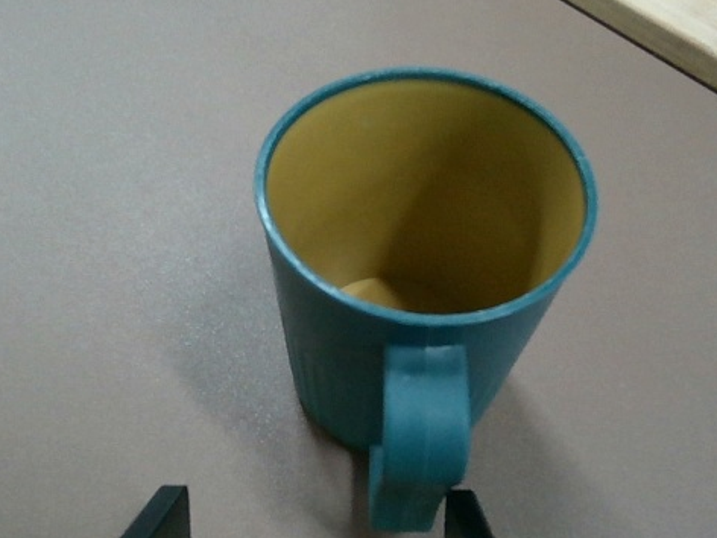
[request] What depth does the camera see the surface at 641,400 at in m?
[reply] 0.21 meters
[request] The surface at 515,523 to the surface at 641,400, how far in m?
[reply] 0.07 meters
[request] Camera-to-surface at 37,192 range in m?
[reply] 0.26 meters
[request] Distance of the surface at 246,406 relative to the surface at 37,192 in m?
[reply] 0.15 meters
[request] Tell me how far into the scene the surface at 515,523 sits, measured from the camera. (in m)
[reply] 0.19 meters
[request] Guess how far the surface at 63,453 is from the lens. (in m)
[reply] 0.19 meters
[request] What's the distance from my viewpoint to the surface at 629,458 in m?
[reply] 0.20 meters
